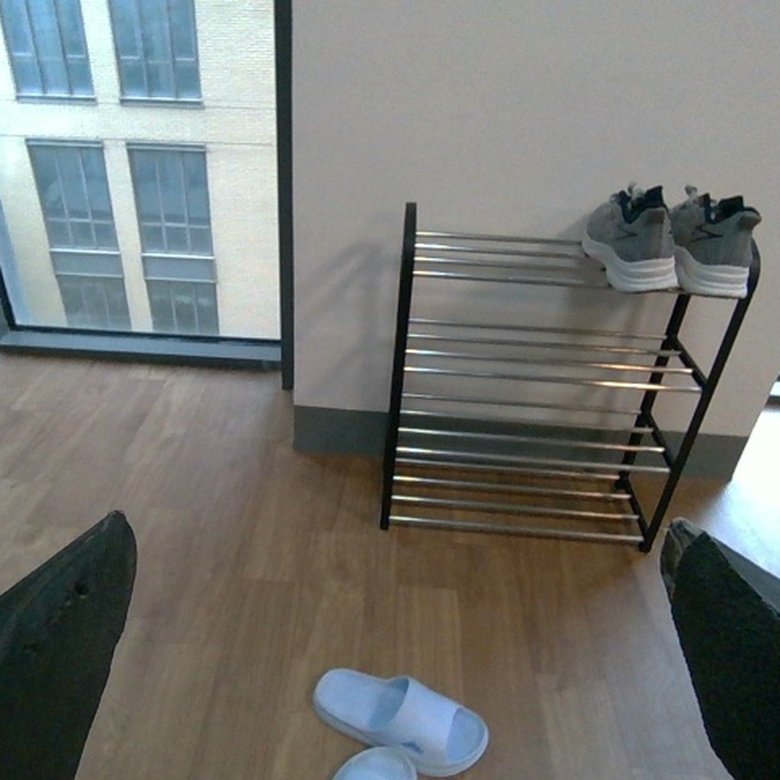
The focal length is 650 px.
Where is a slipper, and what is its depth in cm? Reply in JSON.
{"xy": [400, 722], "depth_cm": 77.1}
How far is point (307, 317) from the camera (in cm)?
112.1
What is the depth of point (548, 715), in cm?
82.4
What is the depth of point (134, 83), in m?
1.446
